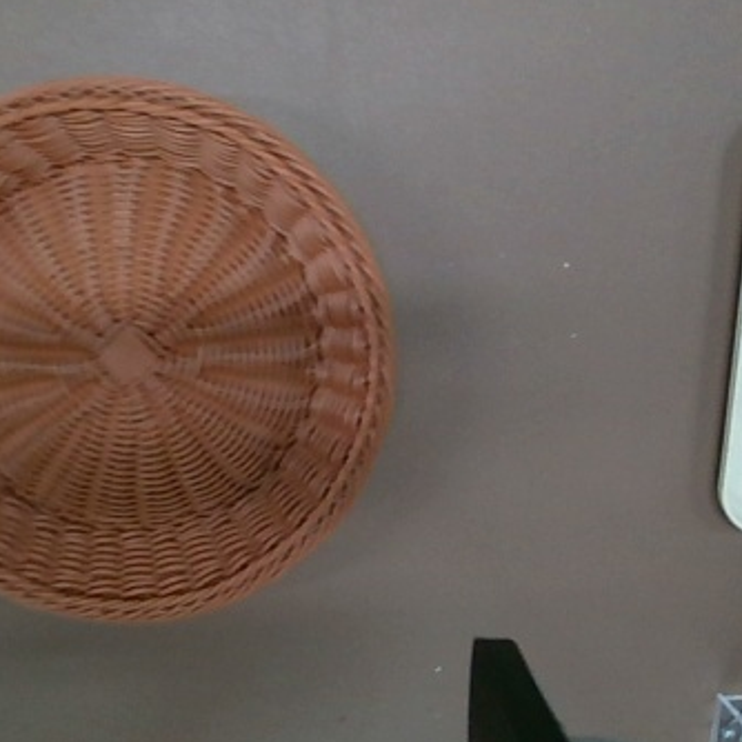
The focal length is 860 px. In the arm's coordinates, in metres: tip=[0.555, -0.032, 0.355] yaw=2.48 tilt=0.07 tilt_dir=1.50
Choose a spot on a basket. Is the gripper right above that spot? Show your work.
Basket: at (116, 365)
Going straight down, the gripper lands at: (241, 338)
Gap right in the picture: about -0.072 m
Gap up in the picture: about -0.015 m
Picture right, in the arm's axes = (cos(yaw), sin(yaw)) = (cos(2.48), sin(2.48)) = (-0.789, 0.614)
Picture up, in the arm's axes = (-sin(yaw), cos(yaw)) = (-0.614, -0.789)
Move = gap right * picture right + gap up * picture up = -0.072 * (-0.789, 0.614) + (-0.015) * (-0.614, -0.789) = (0.066, -0.032) m
Target = tip + move = (0.555, -0.032) + (0.066, -0.032) = (0.621, -0.064) m
Length of the move = sqrt(0.066^2 + (-0.032)^2) = 0.073 m
Lined up (within 0.02 m)? 0.073 >= 0.02, so no
